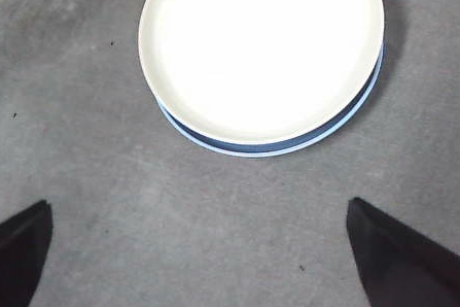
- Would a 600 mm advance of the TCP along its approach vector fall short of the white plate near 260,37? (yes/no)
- No.
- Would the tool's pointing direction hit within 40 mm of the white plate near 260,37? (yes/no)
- No.
